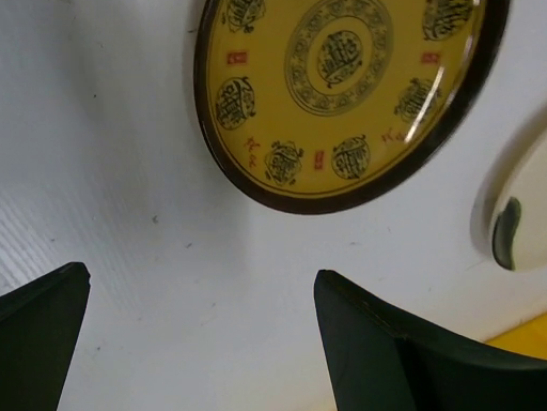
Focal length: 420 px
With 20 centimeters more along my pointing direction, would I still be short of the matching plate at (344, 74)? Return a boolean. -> false
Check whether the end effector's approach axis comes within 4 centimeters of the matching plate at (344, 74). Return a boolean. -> false
